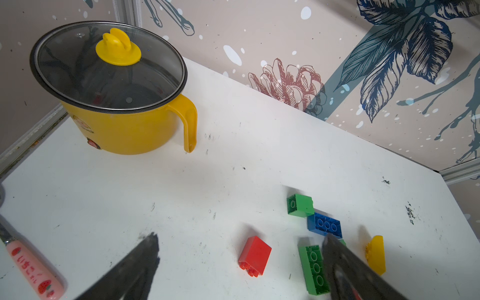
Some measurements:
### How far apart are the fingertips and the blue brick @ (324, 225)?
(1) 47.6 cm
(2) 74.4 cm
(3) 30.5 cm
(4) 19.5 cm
3

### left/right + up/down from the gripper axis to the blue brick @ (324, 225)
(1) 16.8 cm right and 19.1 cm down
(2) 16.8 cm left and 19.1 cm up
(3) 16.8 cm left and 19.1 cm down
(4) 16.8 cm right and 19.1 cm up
1

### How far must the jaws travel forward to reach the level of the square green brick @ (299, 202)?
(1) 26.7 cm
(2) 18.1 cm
2

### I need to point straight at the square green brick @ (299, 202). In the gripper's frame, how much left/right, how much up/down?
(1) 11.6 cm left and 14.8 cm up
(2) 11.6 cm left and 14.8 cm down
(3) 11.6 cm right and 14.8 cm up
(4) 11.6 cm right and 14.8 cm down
4

